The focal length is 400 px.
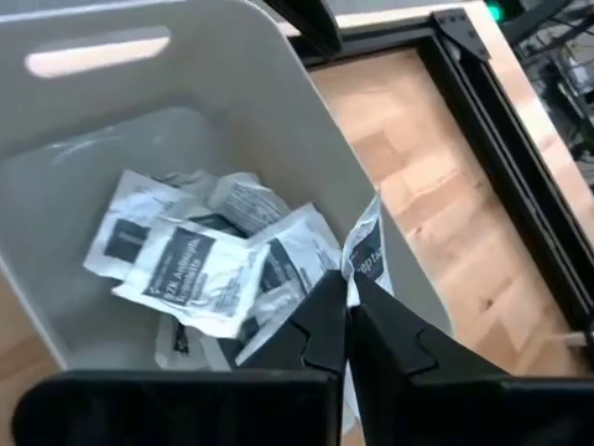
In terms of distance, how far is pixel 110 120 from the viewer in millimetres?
206

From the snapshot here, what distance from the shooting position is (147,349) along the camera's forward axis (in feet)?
0.62

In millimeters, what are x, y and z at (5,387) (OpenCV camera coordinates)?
(-118, 66, 163)

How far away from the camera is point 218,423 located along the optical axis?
0.117ft

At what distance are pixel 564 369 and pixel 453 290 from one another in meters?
0.15

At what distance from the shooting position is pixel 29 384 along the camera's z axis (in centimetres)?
16.7

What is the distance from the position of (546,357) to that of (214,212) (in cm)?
32.2

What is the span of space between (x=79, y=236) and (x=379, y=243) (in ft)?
0.47

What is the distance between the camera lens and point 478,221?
356 millimetres

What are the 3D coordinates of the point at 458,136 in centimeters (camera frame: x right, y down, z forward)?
(15.5, -8.3, 38.1)

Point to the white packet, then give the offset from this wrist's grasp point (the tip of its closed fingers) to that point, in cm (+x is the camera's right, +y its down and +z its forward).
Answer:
[369,247], offset (0.9, -1.3, 1.0)

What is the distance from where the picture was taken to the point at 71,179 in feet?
0.64

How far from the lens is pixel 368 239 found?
0.389 feet

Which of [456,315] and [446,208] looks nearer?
[456,315]

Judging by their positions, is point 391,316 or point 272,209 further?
point 272,209

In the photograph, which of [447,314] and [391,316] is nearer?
[391,316]

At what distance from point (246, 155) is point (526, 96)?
15.53 inches

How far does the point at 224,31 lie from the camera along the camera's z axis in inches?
7.40
